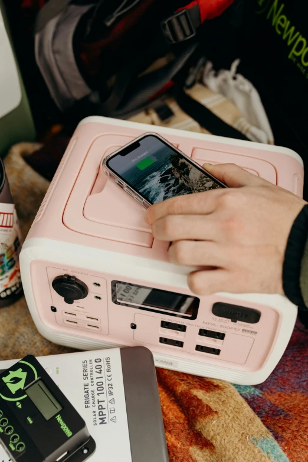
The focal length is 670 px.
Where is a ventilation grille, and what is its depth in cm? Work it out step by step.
Location: (54, 182)
Edges: (33, 224), (74, 138)
Apparent size = √((74 − 33)² + (224 − 138)²) = 95 px
Actual size ≈ 9.9 cm
Depth = focal length × actual size / apparent size = 670 × 9.9 / 95 = 69.8 cm
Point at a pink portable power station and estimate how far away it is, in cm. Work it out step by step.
Location: (136, 272)
Edges: (48, 192), (277, 360)
Apparent size = √((277 − 48)² + (360 − 192)²) = 284 px
Actual size ≈ 28.7 cm
Depth = focal length × actual size / apparent size = 670 × 28.7 / 284 = 67.7 cm
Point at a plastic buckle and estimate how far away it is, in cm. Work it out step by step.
Location: (178, 27)
Edges: (164, 35), (190, 20)
Apparent size = √((190 − 164)² + (35 − 20)²) = 30 px
Actual size ≈ 3.6 cm
Depth = focal length × actual size / apparent size = 670 × 3.6 / 30 = 80.4 cm
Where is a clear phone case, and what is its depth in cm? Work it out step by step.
Location: (128, 187)
Edges: (105, 173), (223, 183)
Apparent size = √((223 − 105)² + (183 − 173)²) = 118 px
Actual size ≈ 12.0 cm
Depth = focal length × actual size / apparent size = 670 × 12.0 / 118 = 68.1 cm
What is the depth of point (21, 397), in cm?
64.5
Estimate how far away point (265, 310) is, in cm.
63.4
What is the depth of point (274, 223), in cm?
62.9
